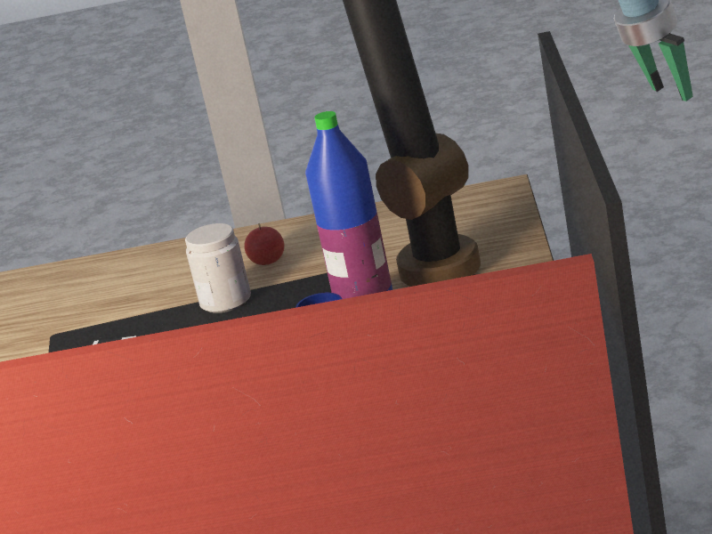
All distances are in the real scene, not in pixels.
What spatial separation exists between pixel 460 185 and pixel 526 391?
1.924 ft

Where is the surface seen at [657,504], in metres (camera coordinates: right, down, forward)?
(0.407, 0.321, 2.327)

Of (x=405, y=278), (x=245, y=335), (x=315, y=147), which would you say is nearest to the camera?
(x=245, y=335)

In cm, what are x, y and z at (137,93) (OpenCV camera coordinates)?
(-74.3, -58.9, 585.7)

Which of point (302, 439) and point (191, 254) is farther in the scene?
point (191, 254)

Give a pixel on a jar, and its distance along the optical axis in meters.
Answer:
[217, 268], 2.572 meters

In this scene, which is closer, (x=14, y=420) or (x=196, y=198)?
(x=14, y=420)

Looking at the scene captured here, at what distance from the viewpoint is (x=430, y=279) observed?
2.535 m

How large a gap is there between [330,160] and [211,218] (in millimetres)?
2390

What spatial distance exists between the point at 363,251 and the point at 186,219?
2392 millimetres

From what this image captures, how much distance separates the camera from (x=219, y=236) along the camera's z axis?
257.5 centimetres

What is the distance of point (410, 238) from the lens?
2.559 metres

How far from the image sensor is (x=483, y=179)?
463.1 cm

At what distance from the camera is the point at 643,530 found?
2.476 m

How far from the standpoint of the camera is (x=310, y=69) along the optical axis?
5737 mm

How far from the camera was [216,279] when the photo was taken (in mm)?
2579

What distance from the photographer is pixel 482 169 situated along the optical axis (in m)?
4.693

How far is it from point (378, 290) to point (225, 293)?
0.853 ft
